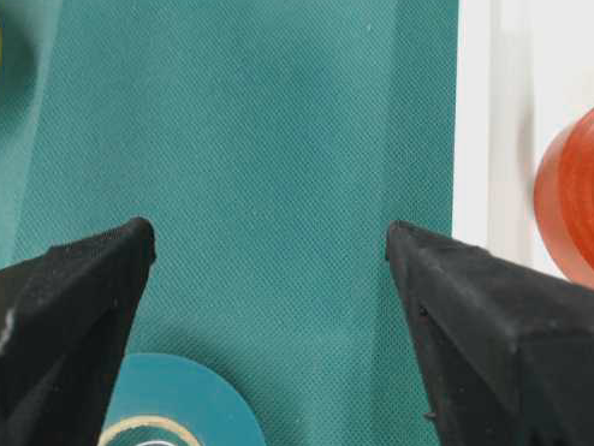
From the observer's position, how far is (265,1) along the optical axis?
0.915 feet

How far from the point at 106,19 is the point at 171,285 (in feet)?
0.316

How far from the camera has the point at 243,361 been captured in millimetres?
252

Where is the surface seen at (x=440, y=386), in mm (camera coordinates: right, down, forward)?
(23, 26, 125)

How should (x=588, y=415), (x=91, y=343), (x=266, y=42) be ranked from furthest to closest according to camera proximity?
1. (x=266, y=42)
2. (x=91, y=343)
3. (x=588, y=415)

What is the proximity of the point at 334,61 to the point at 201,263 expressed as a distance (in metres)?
0.086

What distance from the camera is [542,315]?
0.319 feet

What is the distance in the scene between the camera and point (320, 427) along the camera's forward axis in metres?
0.250

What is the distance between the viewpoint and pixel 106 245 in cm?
13.0

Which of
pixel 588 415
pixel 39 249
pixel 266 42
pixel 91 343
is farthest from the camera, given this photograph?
pixel 266 42

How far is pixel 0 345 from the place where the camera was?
0.286 ft

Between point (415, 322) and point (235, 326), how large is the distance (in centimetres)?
12.4

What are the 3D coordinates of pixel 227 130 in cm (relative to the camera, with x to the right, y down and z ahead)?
(-2.4, -3.2, 26.7)

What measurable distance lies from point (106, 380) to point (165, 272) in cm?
12.9

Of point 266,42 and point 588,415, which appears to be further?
point 266,42

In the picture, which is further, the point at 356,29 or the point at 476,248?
the point at 356,29

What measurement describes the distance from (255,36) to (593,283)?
0.141 m

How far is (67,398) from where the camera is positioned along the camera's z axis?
0.122 m

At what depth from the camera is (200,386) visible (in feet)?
0.760

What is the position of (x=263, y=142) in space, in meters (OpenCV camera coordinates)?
(-0.011, -0.028, 0.268)

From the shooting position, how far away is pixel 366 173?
0.883 ft

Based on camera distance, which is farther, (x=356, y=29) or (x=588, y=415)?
(x=356, y=29)
